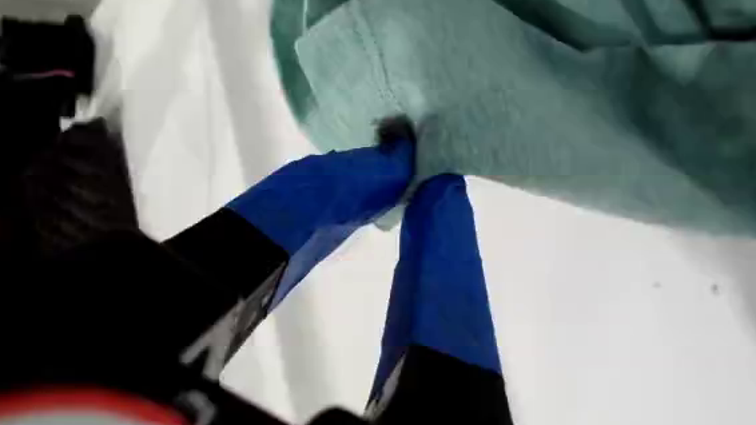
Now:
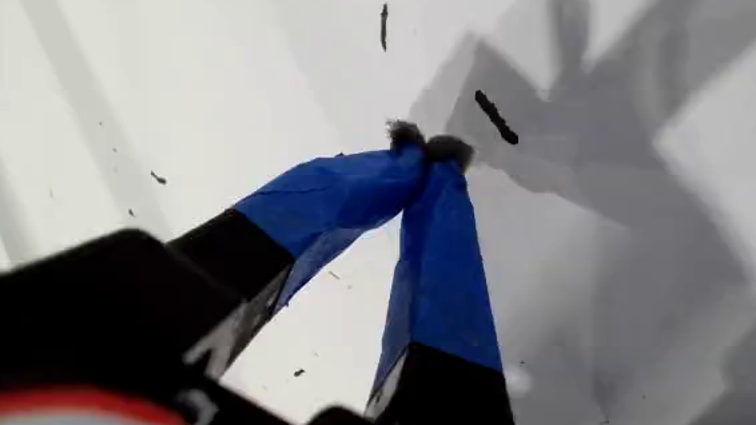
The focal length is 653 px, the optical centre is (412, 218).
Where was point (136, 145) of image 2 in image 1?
out of view
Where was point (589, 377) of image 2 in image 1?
out of view
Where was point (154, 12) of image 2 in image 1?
[614, 376]
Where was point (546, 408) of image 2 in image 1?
out of view
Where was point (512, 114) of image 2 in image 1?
out of view
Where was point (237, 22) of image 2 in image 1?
out of view
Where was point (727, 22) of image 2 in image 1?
out of view
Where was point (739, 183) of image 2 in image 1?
out of view
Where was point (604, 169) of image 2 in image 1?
out of view
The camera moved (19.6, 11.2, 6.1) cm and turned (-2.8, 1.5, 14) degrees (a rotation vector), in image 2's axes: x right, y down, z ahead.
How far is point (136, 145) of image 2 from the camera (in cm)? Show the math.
Match in image 1: out of view, so can't triangulate
Depth ≈ 29.0 cm
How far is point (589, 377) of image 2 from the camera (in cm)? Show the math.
Match in image 1: out of view, so can't triangulate
Depth ≈ 16.2 cm
